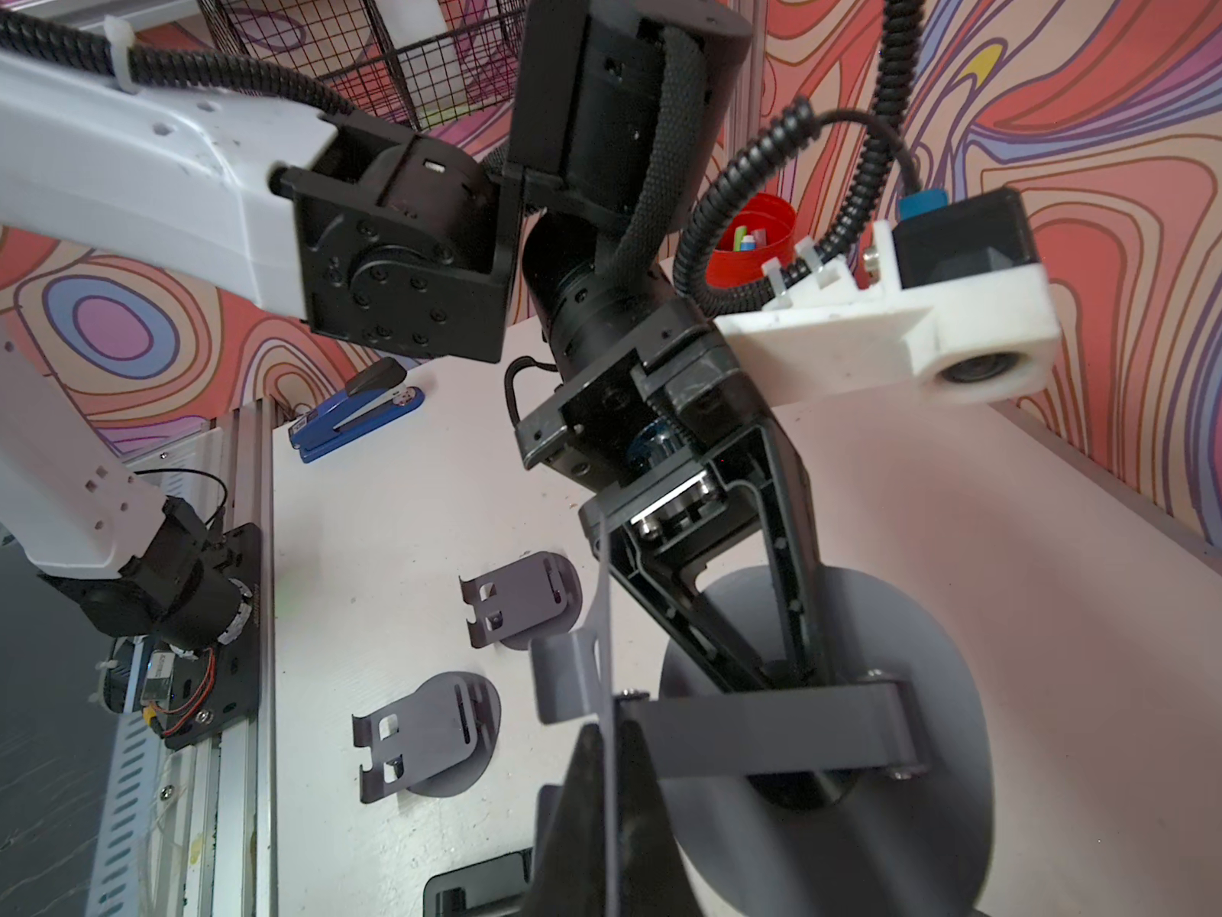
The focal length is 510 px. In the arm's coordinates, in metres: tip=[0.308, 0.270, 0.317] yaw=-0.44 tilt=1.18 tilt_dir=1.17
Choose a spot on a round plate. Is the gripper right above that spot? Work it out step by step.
Round plate: pixel (883, 854)
Going straight down, the gripper lands at: (660, 883)
Error right in the image: about 0.057 m
Error up in the image: about -0.010 m, ignoring height (the point only appears above the landing spot because of the viewpoint)
Image right, in the arm's axes = (cos(yaw), sin(yaw)) = (cos(-0.44), sin(-0.44)) = (0.905, -0.426)
Image up, in the arm's axes = (-sin(yaw), cos(yaw)) = (0.426, 0.905)
Move = error right * image right + error up * image up = 0.057 * (0.905, -0.426) + (-0.010) * (0.426, 0.905) = (0.047, -0.033) m
New position = tip + move = (0.308, 0.270) + (0.047, -0.033) = (0.355, 0.237) m
Length of the move = sqrt(0.047^2 + (-0.033)^2) = 0.057 m
Lined up (within 0.02 m)? 0.057 >= 0.02, so no
